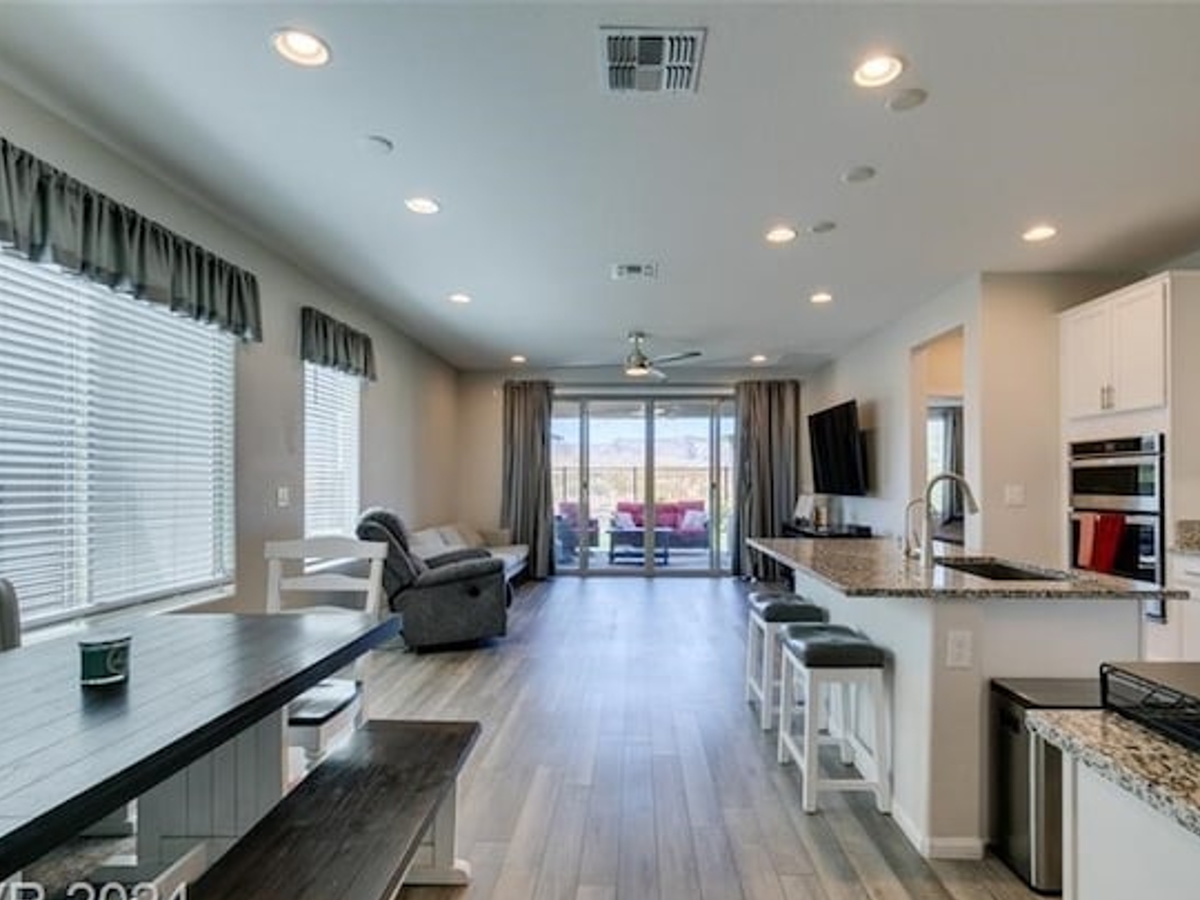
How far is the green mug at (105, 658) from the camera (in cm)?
147.5
